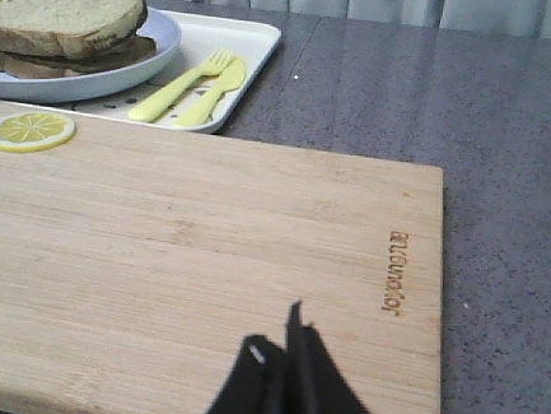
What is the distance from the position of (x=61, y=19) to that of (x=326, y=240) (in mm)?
309

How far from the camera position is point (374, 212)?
37.5cm

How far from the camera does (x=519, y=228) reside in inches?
15.69

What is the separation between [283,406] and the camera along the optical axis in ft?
0.305

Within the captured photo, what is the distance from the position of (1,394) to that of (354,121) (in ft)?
1.140

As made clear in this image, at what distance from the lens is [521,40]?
0.713 metres

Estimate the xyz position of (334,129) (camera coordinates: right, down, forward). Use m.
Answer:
(0.047, -0.063, 0.505)

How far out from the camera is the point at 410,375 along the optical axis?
27.0cm

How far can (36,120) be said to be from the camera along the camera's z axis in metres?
0.448

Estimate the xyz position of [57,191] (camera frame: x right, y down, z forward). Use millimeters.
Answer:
(-131, -9, 378)

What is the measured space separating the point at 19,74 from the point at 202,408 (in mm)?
364

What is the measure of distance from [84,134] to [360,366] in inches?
10.54

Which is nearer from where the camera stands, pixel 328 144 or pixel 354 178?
pixel 354 178

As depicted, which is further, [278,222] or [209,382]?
[278,222]

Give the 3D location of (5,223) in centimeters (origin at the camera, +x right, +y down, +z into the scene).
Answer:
(-15.0, 0.9, 34.9)

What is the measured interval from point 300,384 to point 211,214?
0.907ft

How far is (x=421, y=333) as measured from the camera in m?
0.291

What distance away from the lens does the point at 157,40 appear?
625 millimetres

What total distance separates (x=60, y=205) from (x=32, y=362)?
120mm

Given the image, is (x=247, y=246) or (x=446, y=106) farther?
(x=446, y=106)

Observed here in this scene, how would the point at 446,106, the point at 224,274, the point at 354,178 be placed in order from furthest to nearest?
the point at 446,106 > the point at 354,178 > the point at 224,274

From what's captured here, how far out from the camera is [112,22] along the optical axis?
0.503 m

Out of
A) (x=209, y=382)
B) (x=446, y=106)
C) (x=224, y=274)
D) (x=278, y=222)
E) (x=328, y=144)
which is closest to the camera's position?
(x=209, y=382)
